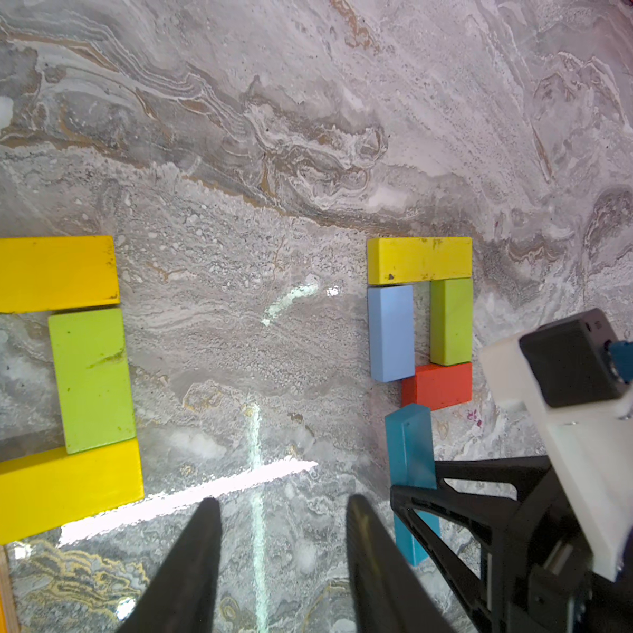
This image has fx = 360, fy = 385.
### Relative to the hand, does the red block seen at column 438, row 387 fall on the left or right?
right

### sideways and vertical correction to aim the gripper at the lime green block seen at column 86, row 335? Report lengths in inches.
3.5 left, then 0.2 up

### how far ahead along the gripper direction is the blue block seen at column 392, row 299
Report lengths in inches. Just the number.
6.1

### Q: lateral offset of the blue block seen at column 392, row 299 from the end effector's fingertips. Report lengths in inches.
2.9 right

